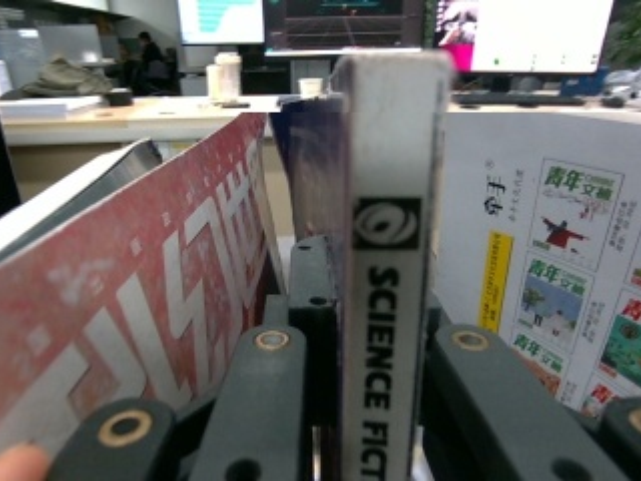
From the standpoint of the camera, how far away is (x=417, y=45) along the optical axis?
5.377ft

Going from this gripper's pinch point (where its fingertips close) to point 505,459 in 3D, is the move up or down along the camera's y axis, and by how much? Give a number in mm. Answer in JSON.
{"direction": "down", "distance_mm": 18}

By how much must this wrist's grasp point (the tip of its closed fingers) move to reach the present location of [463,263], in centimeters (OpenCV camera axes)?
(5.6, 0.2, 7.9)

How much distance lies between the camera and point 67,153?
1.294 meters

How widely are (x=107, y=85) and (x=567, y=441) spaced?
1.792 metres

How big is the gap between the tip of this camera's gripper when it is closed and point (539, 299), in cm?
9.4

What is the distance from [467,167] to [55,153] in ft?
4.692

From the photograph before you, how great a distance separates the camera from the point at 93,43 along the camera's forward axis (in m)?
4.341

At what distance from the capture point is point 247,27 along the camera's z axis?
3301 millimetres

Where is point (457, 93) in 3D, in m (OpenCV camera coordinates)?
(0.528, -0.568, 1.679)

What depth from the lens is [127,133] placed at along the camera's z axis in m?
1.281

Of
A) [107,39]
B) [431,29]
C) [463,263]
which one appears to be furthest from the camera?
[107,39]

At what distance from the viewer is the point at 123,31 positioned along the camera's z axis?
14.334 feet

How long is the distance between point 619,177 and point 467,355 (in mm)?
98

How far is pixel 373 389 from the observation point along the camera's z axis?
0.198 ft

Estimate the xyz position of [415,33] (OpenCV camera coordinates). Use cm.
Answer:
(35.4, -77.3, 161.9)

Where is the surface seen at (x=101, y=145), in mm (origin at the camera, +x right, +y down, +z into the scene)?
(-664, -288, 1294)

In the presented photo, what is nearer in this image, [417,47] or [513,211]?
[513,211]

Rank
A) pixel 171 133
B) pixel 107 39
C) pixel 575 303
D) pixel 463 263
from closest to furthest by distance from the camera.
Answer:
pixel 575 303
pixel 463 263
pixel 171 133
pixel 107 39

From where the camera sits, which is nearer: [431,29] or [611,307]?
[611,307]

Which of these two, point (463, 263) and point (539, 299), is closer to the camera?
point (539, 299)

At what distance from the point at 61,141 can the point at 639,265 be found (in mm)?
1462

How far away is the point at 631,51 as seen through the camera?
2.979 metres

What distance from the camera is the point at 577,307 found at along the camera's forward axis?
15.4 cm

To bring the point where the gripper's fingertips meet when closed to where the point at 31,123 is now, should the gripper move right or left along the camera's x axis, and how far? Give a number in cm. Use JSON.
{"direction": "left", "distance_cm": 86.7}

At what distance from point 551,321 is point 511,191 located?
2.04 inches

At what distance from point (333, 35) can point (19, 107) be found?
3.495ft
